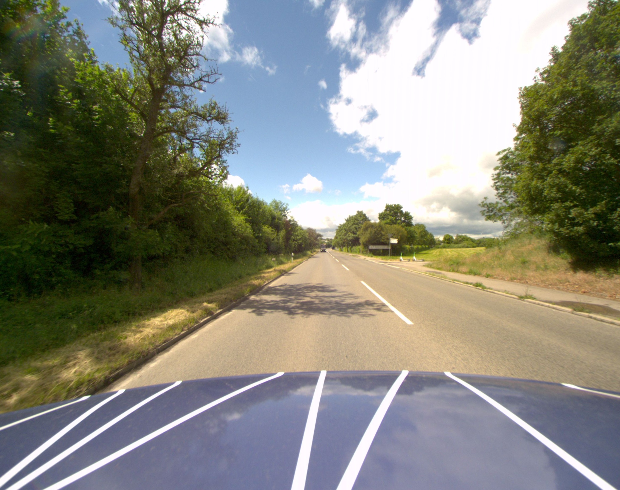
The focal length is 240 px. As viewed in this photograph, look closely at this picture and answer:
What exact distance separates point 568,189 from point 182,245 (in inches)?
608

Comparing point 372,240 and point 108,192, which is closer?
point 108,192

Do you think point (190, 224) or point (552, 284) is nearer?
point (552, 284)

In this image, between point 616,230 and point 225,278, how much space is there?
1495 cm

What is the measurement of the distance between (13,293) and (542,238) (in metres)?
20.5

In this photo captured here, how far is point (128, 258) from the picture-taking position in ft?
24.5

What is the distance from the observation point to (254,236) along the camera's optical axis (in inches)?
971

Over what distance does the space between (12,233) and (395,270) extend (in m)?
17.7

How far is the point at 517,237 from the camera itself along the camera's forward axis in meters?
14.8

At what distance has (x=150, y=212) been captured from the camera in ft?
29.5

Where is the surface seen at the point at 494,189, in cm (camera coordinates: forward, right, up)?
(1709, 1367, 405)

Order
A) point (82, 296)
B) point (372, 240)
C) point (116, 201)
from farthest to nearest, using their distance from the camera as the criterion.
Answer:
point (372, 240)
point (116, 201)
point (82, 296)

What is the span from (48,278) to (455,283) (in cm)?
1414

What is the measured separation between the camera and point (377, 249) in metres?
53.8

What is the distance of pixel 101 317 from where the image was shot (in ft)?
17.9

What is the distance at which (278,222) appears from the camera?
35.9 m

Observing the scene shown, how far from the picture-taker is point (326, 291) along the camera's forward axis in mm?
9400

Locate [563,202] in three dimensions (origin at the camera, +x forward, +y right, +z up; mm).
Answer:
(9377, 10491, 1756)

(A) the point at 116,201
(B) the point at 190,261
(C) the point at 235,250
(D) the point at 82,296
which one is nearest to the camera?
(D) the point at 82,296

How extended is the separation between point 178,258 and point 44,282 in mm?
4869

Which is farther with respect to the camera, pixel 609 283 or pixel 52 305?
pixel 609 283

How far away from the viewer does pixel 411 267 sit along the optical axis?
1970 cm

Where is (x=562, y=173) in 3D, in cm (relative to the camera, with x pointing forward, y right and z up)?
(876, 974, 273)
